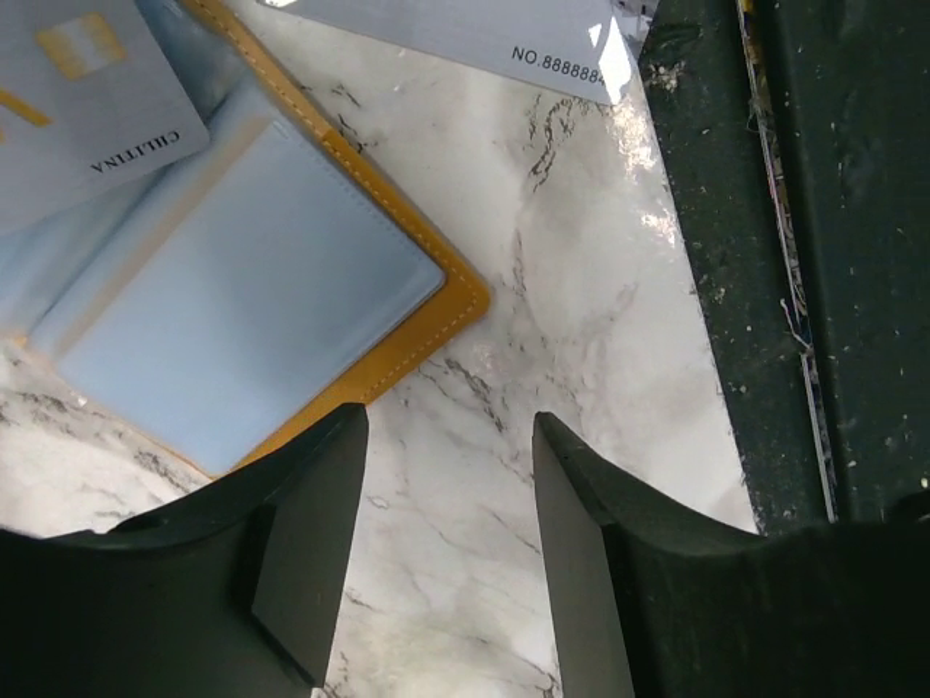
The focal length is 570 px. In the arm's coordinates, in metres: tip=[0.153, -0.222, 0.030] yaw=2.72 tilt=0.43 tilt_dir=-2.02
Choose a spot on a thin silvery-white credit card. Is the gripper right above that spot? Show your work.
Thin silvery-white credit card: at (557, 44)
Spot straight below the gripper: (446, 388)
Error right in the image ≈ 0.027 m
Error up in the image ≈ 0.090 m
Image right, in the arm's axes = (cos(yaw), sin(yaw)) = (cos(2.72), sin(2.72)) = (-0.912, 0.409)
Image up, in the arm's axes = (-sin(yaw), cos(yaw)) = (-0.409, -0.912)
Move = error right × image right + error up × image up = 0.027 × (-0.912, 0.409) + 0.090 × (-0.409, -0.912) = (-0.061, -0.071) m
Target = tip + move = (0.153, -0.222) + (-0.061, -0.071) = (0.092, -0.293) m
Length of the move = √((-0.061)² + (-0.071)²) = 0.094 m
Lined up (within 0.02 m)? 0.094 ≥ 0.02, so no
